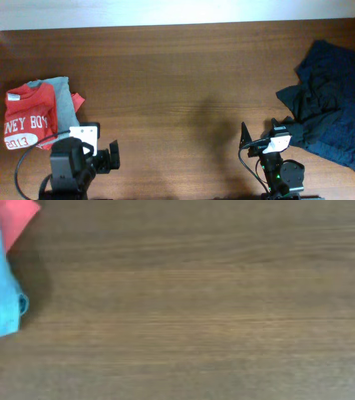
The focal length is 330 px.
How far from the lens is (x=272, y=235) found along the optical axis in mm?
353

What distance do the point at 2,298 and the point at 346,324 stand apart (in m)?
0.324

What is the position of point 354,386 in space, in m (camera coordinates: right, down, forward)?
(0.164, 0.080, 0.302)

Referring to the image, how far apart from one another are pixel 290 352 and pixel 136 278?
0.167m

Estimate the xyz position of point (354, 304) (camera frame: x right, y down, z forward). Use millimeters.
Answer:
(176, 5, 328)

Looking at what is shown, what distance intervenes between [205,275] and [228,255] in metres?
0.034

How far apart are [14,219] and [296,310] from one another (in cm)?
30.3

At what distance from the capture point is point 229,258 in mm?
343

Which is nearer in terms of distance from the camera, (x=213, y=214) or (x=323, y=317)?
(x=323, y=317)

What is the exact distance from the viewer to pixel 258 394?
29.7 centimetres

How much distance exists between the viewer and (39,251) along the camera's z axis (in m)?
0.340

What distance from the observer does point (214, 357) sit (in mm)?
307

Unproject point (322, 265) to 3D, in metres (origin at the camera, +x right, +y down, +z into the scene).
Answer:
(0.150, -0.035, 0.342)

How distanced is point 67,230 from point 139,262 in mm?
88

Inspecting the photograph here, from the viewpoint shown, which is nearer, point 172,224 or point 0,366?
point 0,366

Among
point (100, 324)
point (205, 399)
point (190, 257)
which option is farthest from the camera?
point (190, 257)

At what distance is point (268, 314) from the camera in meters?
0.323

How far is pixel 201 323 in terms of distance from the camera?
31.9 centimetres

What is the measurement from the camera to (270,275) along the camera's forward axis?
1.106 ft

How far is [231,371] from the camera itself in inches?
11.94

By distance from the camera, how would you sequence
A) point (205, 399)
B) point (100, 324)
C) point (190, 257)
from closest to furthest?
point (205, 399)
point (100, 324)
point (190, 257)

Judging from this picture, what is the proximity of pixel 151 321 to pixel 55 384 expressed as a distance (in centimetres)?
10.8

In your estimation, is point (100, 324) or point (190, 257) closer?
point (100, 324)
